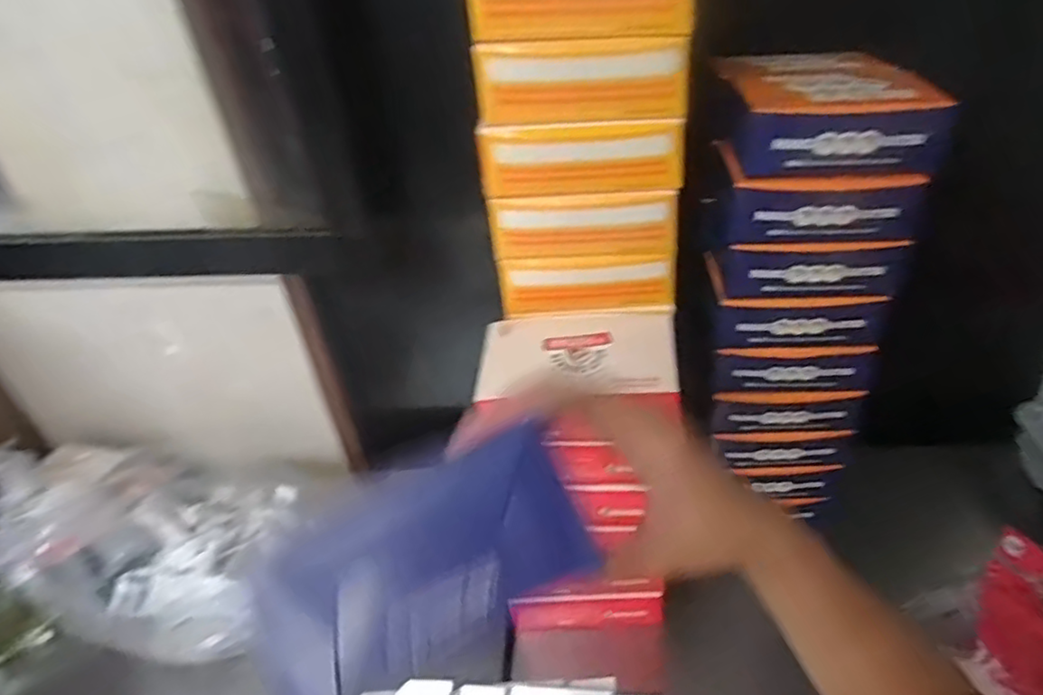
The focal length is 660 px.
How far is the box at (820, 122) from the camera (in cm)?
64.2
